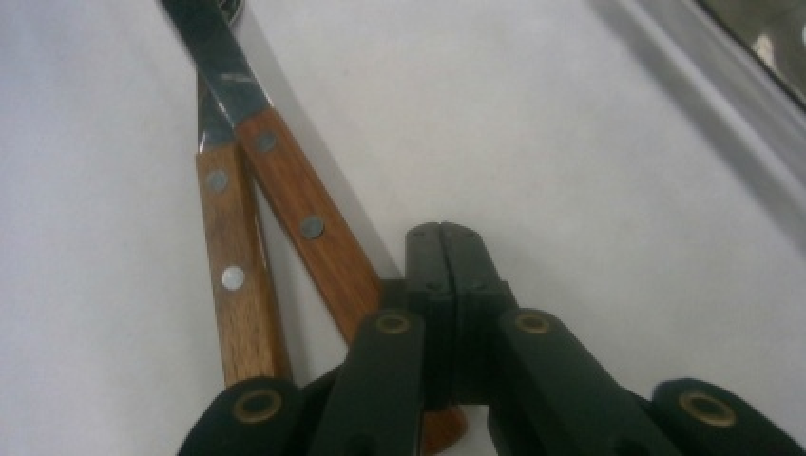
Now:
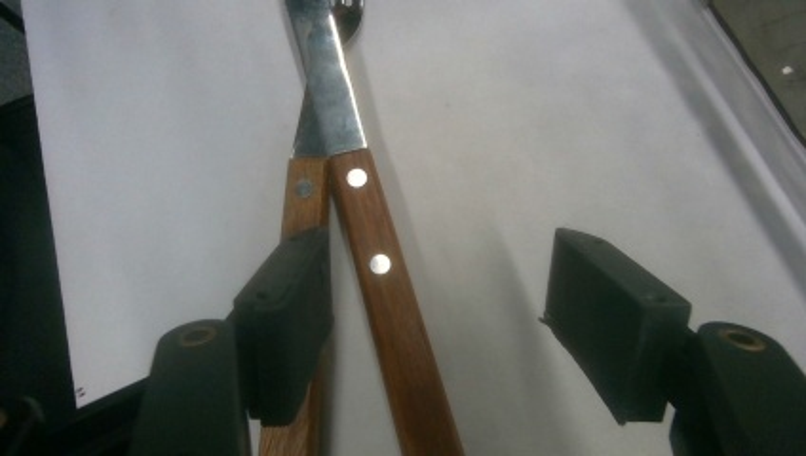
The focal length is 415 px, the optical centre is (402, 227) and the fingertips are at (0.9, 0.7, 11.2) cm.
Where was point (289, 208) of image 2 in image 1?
[207, 205]
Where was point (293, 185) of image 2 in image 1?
[205, 180]
